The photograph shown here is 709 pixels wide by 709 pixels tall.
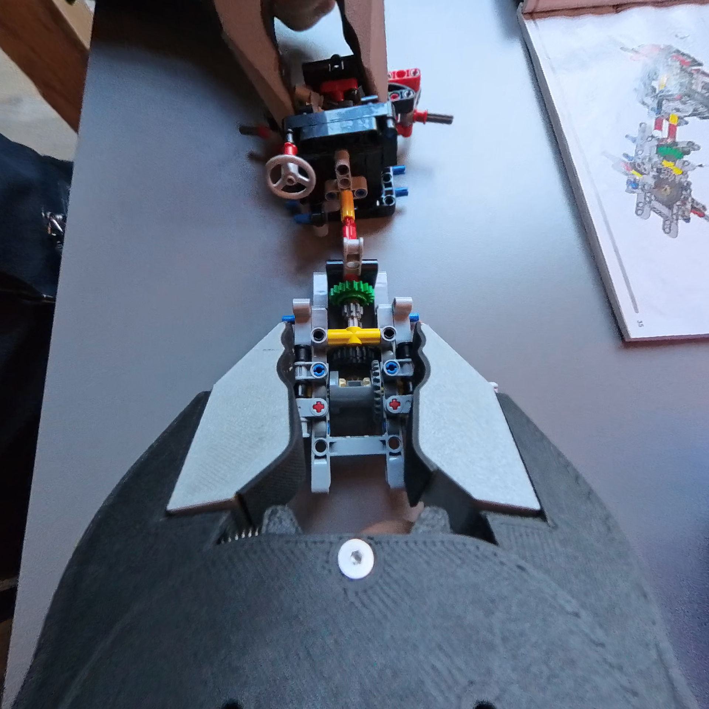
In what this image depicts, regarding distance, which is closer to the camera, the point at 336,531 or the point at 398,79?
the point at 336,531

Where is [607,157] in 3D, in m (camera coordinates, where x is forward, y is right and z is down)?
(0.184, 0.157, -0.122)

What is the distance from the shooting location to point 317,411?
0.124m

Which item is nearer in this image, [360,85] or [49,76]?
[360,85]

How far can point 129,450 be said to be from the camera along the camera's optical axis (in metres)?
0.149

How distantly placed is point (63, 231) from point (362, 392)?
243 millimetres

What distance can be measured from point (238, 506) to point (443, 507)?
45 millimetres

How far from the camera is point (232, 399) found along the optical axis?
0.088 metres

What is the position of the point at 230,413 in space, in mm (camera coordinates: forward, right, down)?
(83, -35, 17)

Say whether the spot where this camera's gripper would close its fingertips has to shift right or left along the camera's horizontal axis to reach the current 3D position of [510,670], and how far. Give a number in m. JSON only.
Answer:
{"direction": "right", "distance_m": 0.021}

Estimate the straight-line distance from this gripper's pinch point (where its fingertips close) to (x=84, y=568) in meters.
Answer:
0.123

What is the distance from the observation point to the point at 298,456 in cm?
7.7

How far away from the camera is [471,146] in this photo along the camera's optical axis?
0.196 metres

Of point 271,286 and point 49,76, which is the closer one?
point 271,286

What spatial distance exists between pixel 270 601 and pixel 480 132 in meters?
0.260

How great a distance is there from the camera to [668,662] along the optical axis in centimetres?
4.2

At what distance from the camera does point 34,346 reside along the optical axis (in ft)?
0.660

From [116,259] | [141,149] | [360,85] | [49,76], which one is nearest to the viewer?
[360,85]

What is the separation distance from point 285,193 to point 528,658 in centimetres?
17.2

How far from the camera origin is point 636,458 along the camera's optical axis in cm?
14.0

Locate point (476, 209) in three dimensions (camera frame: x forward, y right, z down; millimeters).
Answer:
(182, 75, -89)

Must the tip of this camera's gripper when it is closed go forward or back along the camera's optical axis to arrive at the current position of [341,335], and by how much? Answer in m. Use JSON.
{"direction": "back", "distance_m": 0.020}

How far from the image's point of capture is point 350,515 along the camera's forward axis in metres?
0.138

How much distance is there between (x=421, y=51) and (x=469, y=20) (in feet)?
0.168

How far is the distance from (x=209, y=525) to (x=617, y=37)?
14.65 inches

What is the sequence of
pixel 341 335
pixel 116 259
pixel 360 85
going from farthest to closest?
pixel 116 259 > pixel 360 85 > pixel 341 335

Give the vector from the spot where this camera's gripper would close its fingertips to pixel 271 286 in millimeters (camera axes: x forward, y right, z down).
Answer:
(20, -47, -26)
